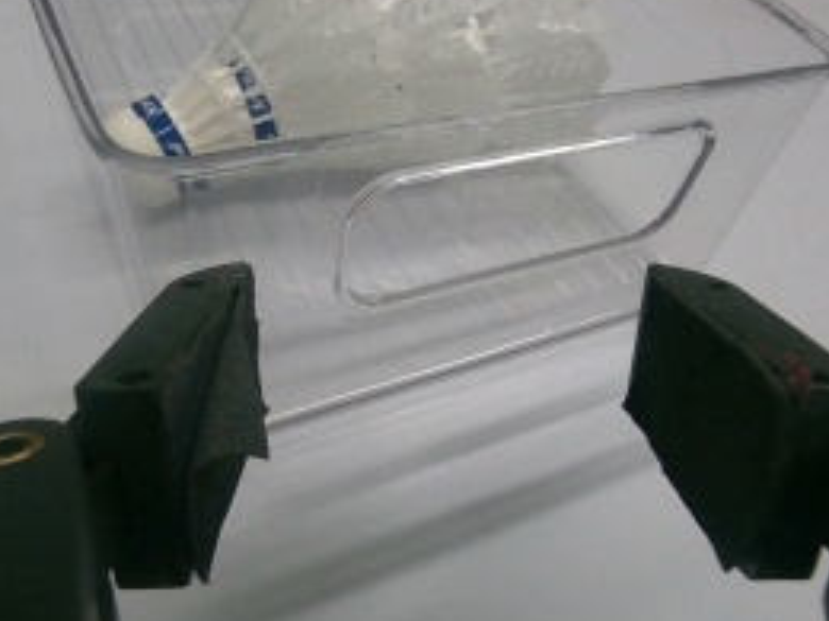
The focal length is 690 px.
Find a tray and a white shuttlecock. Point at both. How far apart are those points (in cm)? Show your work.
Tray: pixel (451, 240), depth ≈ 21.0 cm
White shuttlecock: pixel (352, 52), depth ≈ 17.7 cm
Gap across the image ≈ 5.1 cm
Depth gap = 21.0 − 17.7 = 3.3 cm
Distance = √(gap across the image² + depth gap²) = √(5.1² + 3.3²) = 6.1 cm
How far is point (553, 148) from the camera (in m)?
0.126
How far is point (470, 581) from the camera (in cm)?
14.5
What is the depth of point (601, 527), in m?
0.157
